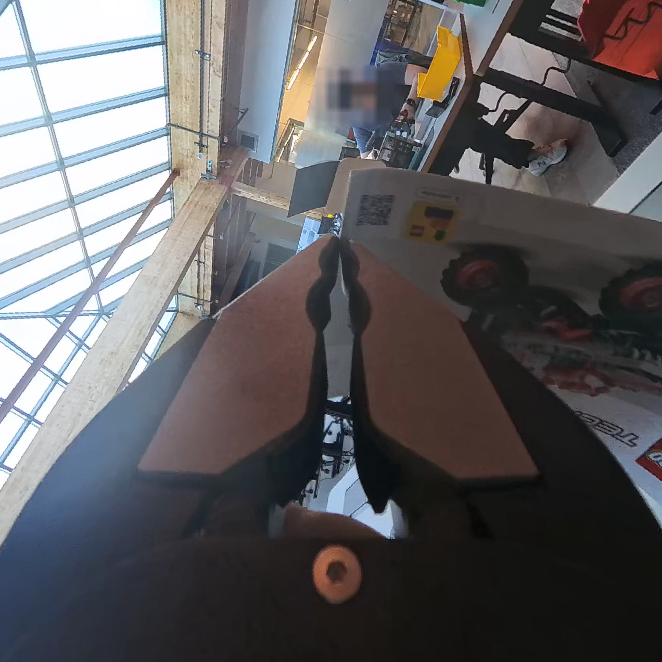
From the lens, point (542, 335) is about 7 in away.
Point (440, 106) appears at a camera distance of 63 in.
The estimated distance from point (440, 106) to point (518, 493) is 73 in.
